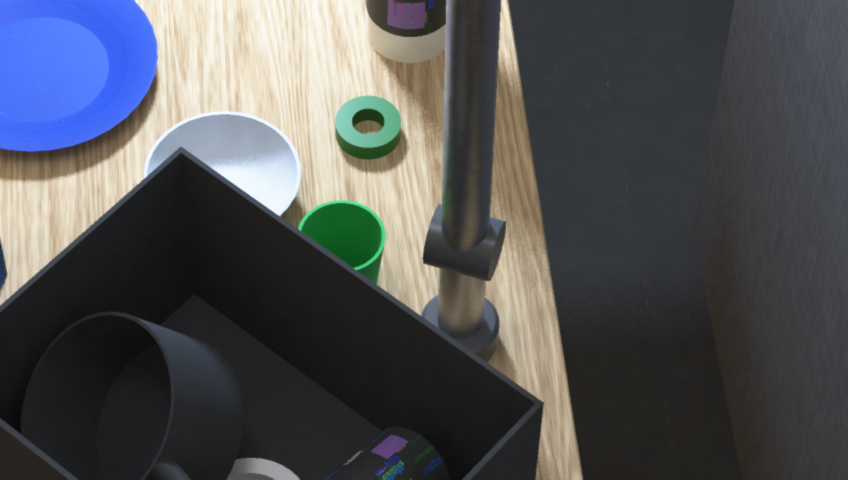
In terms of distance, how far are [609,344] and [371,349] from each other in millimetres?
1200

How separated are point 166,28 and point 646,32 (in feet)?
4.11

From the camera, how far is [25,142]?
2479 millimetres

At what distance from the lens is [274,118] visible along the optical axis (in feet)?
8.28

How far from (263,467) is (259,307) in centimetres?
16.1

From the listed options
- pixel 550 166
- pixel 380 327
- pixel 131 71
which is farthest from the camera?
pixel 550 166

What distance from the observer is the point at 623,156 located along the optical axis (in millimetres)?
3566

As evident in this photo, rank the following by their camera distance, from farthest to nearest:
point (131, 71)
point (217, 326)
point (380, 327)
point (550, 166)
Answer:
point (550, 166) → point (131, 71) → point (217, 326) → point (380, 327)

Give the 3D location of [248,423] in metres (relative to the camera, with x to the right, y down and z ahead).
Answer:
(-0.158, 0.165, 2.319)

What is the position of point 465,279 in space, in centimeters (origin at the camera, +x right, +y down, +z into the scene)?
(3.6, 3.5, 226.1)

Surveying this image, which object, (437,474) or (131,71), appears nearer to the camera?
(437,474)

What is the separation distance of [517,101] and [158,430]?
0.54m

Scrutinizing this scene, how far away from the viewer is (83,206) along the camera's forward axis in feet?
8.07

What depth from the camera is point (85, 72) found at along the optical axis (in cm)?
254.8

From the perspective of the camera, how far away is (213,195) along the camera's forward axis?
2.23m

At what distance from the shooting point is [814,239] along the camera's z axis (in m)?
2.77

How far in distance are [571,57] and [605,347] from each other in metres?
0.49

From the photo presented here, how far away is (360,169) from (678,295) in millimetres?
1034

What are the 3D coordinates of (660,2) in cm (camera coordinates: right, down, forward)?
(34.2, -34.4, 373.0)

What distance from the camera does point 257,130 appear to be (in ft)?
8.12

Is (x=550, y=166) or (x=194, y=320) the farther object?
(x=550, y=166)

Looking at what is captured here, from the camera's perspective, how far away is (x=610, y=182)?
11.614 feet
